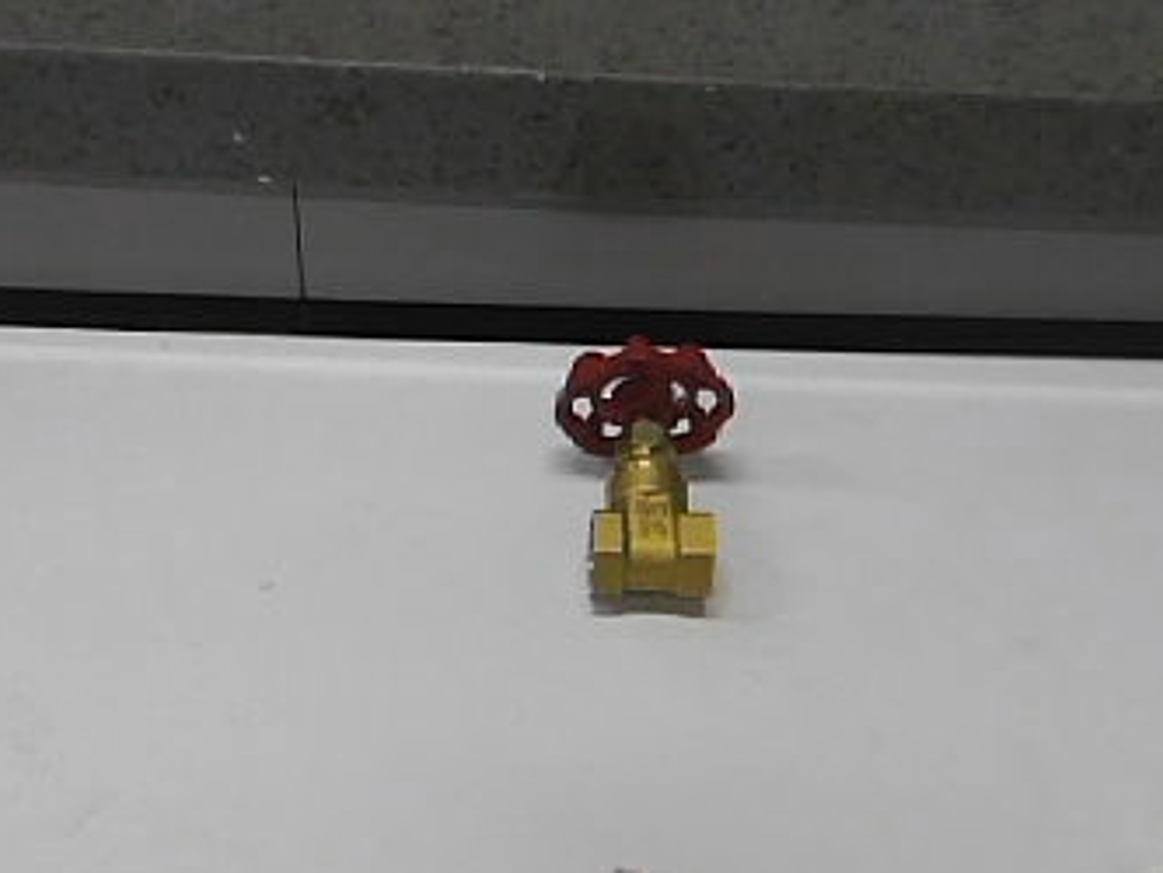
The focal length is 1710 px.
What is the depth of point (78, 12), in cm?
49.6
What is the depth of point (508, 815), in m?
0.43
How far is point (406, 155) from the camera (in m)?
0.51
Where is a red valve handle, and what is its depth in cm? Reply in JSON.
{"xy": [668, 385], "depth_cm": 49.2}
